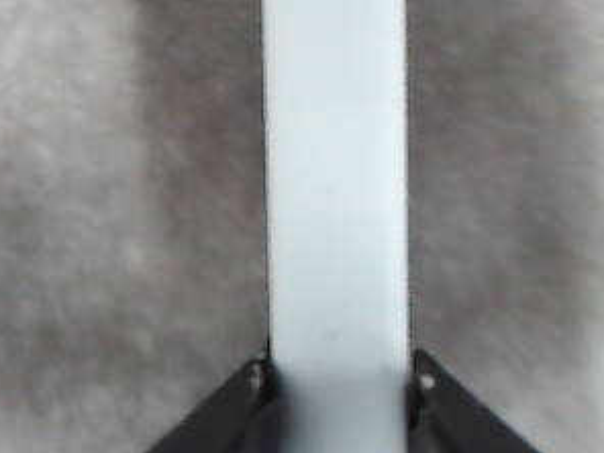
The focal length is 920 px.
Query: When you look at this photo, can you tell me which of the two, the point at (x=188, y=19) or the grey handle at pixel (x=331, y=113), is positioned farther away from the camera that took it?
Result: point at (x=188, y=19)
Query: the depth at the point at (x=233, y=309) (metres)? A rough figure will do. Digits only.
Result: 0.14
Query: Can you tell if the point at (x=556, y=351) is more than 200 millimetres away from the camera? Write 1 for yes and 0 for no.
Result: 0
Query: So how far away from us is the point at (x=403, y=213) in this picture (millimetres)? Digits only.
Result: 117
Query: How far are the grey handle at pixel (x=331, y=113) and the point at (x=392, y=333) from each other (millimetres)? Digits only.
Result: 29
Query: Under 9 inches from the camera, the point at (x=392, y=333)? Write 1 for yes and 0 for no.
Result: 1
